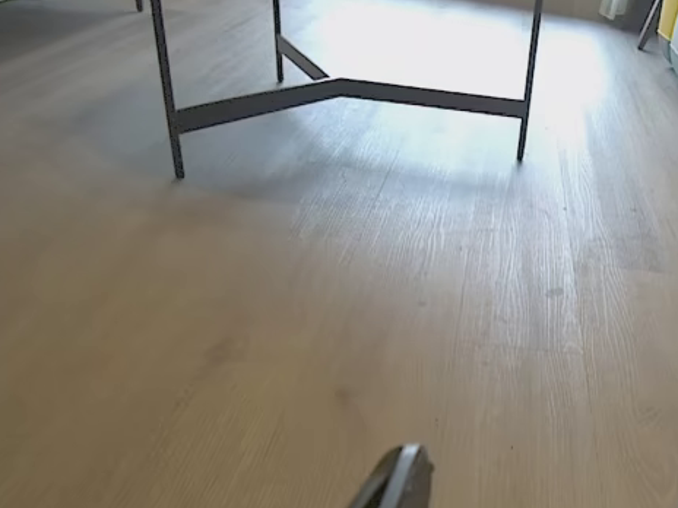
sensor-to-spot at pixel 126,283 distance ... 3.8 feet.
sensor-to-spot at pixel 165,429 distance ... 2.9 feet.
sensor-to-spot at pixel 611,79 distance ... 7.9 feet.
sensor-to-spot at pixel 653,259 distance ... 4.1 feet.
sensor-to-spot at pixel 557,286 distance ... 3.8 feet.
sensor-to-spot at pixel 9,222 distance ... 4.4 feet.
